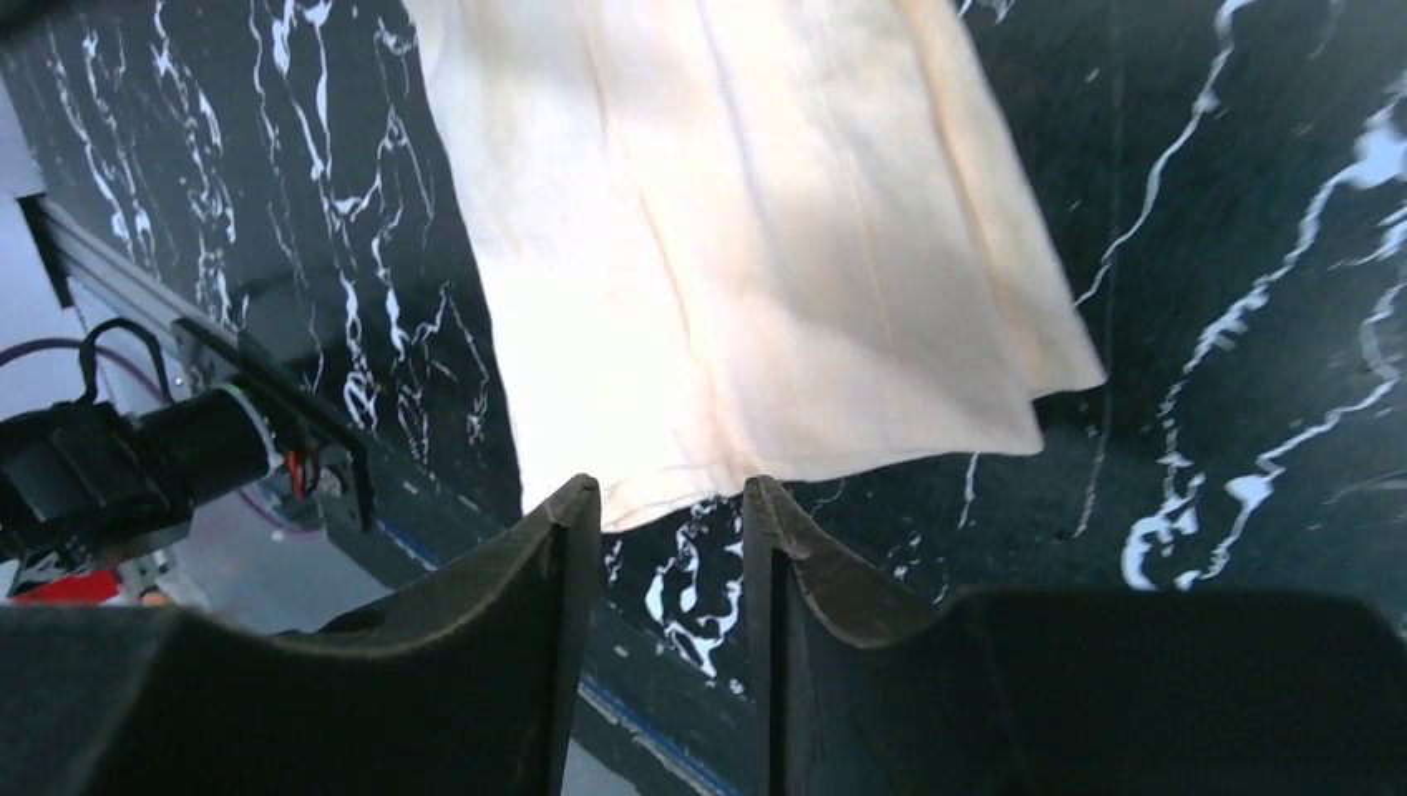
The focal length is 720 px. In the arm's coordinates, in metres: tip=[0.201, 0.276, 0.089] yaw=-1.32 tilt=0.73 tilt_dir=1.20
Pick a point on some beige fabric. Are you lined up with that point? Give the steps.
Beige fabric: at (769, 266)
Going straight down, the gripper lands at: (824, 372)
Gap right in the picture ≈ -0.019 m
Gap up in the picture ≈ 0.028 m
Picture right, in the arm's axes = (cos(yaw), sin(yaw)) = (cos(-1.32), sin(-1.32)) = (0.248, -0.969)
Picture up, in the arm's axes = (-sin(yaw), cos(yaw)) = (0.969, 0.248)
Move = gap right × picture right + gap up × picture up = -0.019 × (0.248, -0.969) + 0.028 × (0.969, 0.248) = (0.022, 0.025) m
Goal = tip + move = (0.201, 0.276) + (0.022, 0.025) = (0.223, 0.301) m
Length of the move = √(0.022² + 0.025²) = 0.033 m
Lined up (within 0.02 m)? 0.033 ≥ 0.02, so no
